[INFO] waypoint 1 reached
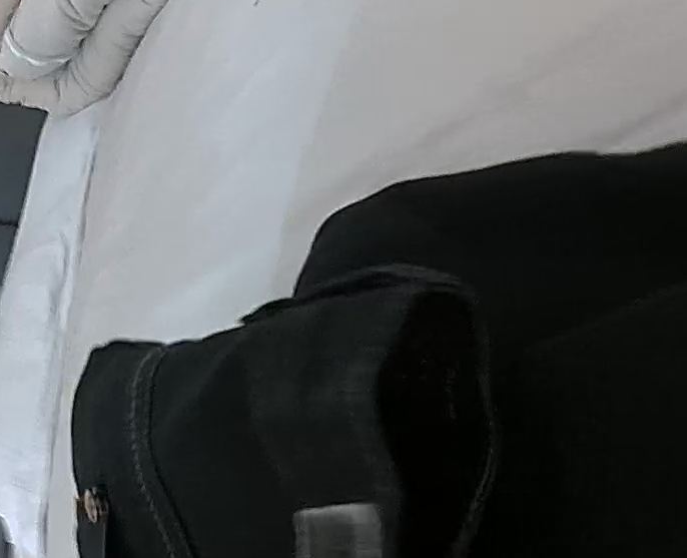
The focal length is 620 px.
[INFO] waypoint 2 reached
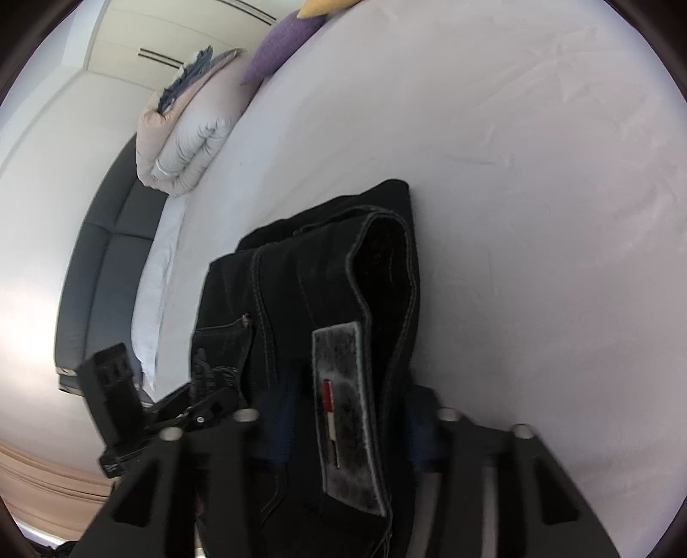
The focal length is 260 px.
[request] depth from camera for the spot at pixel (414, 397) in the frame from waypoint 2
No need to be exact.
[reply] 9 cm.
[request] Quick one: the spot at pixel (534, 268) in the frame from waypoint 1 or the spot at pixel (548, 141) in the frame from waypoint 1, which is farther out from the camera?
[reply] The spot at pixel (548, 141) in the frame from waypoint 1.
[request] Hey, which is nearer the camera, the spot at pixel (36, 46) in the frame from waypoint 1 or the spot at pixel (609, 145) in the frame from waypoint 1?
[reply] The spot at pixel (609, 145) in the frame from waypoint 1.
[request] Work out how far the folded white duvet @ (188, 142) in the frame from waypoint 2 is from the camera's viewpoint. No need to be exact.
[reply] 69 cm.
